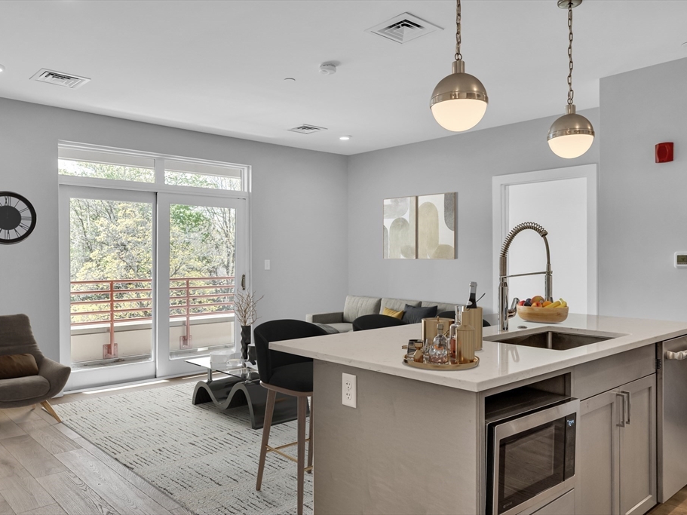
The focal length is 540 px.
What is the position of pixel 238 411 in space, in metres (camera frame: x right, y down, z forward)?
(-0.88, 1.30, 4.55)

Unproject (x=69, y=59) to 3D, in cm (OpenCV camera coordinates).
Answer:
(-194, -140, 383)

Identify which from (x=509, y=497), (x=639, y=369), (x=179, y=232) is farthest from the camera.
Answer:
(x=179, y=232)

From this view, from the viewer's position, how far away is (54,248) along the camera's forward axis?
5088 mm

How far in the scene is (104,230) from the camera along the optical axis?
546 centimetres

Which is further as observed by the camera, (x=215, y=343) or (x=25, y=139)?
(x=215, y=343)

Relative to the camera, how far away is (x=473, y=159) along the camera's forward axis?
6.01 metres

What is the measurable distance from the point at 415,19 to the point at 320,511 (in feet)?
8.71

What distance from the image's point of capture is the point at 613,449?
89.8 inches

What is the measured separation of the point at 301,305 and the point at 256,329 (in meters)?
3.95

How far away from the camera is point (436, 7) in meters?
3.00

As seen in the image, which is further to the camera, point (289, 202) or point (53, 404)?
point (289, 202)

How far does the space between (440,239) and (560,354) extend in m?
4.39

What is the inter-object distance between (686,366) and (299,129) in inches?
172

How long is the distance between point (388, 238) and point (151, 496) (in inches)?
180

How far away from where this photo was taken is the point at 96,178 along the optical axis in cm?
540

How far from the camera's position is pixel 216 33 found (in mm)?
3389

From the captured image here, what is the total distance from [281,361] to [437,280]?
3646 mm

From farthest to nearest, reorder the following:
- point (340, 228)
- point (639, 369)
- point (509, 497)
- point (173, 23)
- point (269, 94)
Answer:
1. point (340, 228)
2. point (269, 94)
3. point (173, 23)
4. point (639, 369)
5. point (509, 497)

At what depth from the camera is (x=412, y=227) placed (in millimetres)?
6685

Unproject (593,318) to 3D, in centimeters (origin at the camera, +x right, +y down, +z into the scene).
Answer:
(150, 37, 322)

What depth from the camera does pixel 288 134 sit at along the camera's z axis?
6.22 metres

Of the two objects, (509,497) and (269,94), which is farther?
(269,94)
